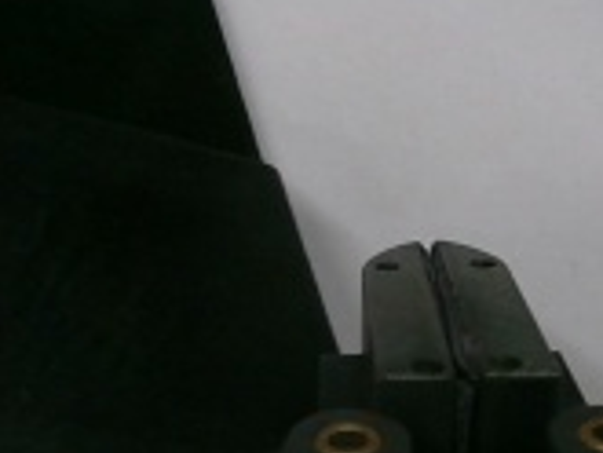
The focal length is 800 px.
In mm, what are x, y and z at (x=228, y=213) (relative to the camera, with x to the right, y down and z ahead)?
(-13, -2, 151)

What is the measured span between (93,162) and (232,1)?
5.3 cm

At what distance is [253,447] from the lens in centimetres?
12.1

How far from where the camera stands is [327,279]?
5.81 inches

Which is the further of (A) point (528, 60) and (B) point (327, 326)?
(A) point (528, 60)

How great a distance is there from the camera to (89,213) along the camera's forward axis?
15.3 cm

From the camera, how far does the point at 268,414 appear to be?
0.406 ft

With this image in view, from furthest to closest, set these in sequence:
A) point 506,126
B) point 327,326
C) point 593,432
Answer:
point 506,126 > point 327,326 > point 593,432

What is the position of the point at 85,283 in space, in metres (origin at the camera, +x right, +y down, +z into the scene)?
(-0.038, 0.010, 0.146)

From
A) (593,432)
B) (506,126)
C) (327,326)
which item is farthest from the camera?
(506,126)

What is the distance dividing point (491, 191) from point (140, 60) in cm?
8.1

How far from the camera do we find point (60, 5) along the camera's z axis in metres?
0.187

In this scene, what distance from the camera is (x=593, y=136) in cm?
15.9

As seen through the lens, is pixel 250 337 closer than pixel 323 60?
Yes

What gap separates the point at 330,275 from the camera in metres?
0.148

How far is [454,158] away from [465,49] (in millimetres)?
29

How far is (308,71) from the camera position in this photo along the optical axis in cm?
17.3

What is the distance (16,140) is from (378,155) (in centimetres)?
7.2

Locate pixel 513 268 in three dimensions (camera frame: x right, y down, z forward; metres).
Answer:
(0.040, 0.008, 0.145)

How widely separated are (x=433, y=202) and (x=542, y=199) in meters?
0.021

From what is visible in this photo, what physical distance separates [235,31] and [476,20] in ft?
0.177

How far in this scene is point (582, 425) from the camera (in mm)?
70

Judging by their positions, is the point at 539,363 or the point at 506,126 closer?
the point at 539,363
